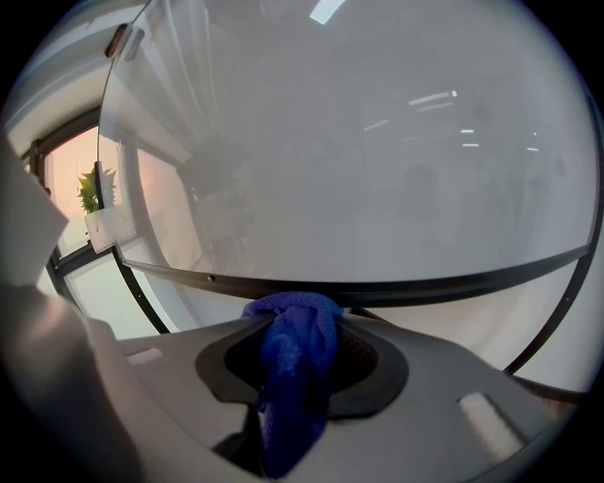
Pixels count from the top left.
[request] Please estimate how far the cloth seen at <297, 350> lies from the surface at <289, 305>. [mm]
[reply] Approximately 28 millimeters
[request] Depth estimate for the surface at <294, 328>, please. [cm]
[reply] Approximately 7.7 centimeters
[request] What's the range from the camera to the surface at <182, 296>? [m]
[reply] Approximately 0.532 meters
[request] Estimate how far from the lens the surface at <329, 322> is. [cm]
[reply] Approximately 7.7 centimeters
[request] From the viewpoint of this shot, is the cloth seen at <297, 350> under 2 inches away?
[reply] No
